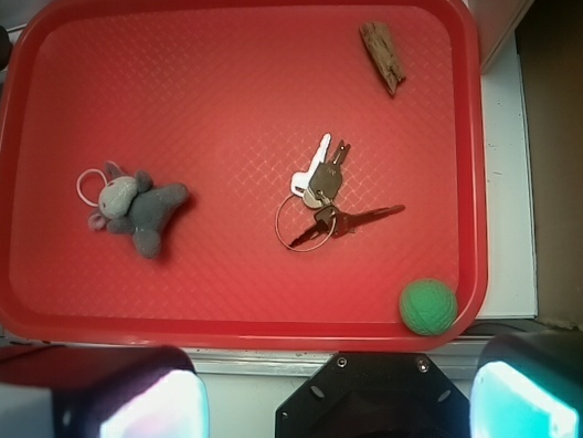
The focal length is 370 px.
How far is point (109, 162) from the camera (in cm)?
31.4
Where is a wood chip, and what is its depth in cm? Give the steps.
Location: (381, 56)
Endpoints: (370, 22), (397, 89)
Size in the image = sqrt((397 - 370)**2 + (89 - 22)**2) = 72 px
Physical size ~ 6.4 cm
Depth = focal length * physical size / size in the image = 370 * 6.4 / 72 = 32.9 cm
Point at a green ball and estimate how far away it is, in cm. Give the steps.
Location: (428, 304)
Endpoints: (400, 307), (457, 307)
Size in the image = 457 - 400 = 57 px
Physical size ~ 4.2 cm
Depth = focal length * physical size / size in the image = 370 * 4.2 / 57 = 27.3 cm
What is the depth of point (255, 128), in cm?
31.4
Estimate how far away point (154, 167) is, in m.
0.31
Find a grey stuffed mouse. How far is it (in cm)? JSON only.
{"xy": [131, 204], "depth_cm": 28.1}
